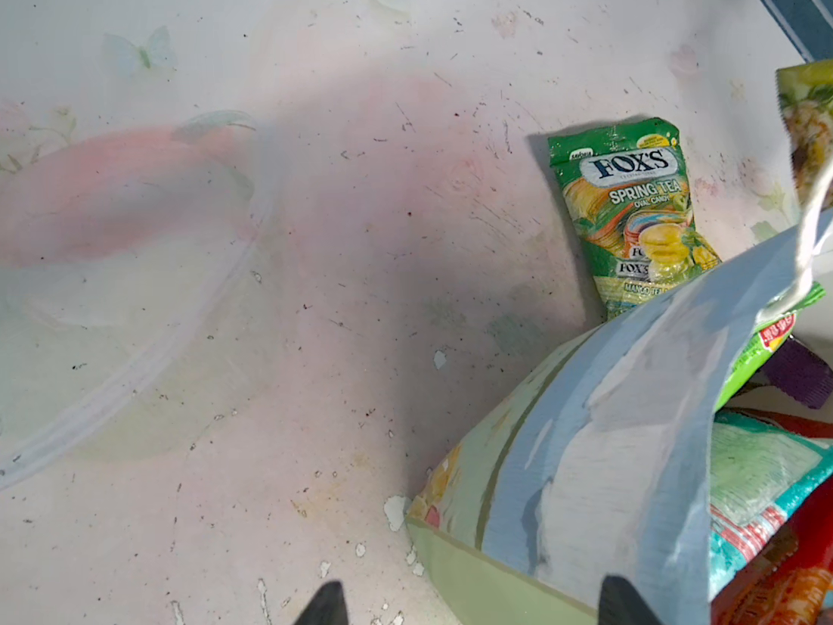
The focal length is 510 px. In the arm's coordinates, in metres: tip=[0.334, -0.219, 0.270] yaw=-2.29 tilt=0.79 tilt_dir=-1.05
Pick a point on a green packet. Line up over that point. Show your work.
Green packet: at (619, 166)
Where the gripper would land: (350, 489)
Offset right in the image ~ 0.199 m
Offset up in the image ~ 0.233 m
Image right, in the arm's axes = (cos(yaw), sin(yaw)) = (cos(-2.29), sin(-2.29)) = (-0.659, -0.752)
Image up, in the arm's axes = (-sin(yaw), cos(yaw)) = (0.752, -0.659)
Move = offset right * image right + offset up * image up = 0.199 * (-0.659, -0.752) + 0.233 * (0.752, -0.659) = (0.044, -0.303) m
Goal = tip + move = (0.334, -0.219) + (0.044, -0.303) = (0.378, -0.522) m
Distance to move = sqrt(0.044**2 + (-0.303)**2) = 0.306 m
Lined up before the move (within 0.02 m)? 0.306 >= 0.02, so no
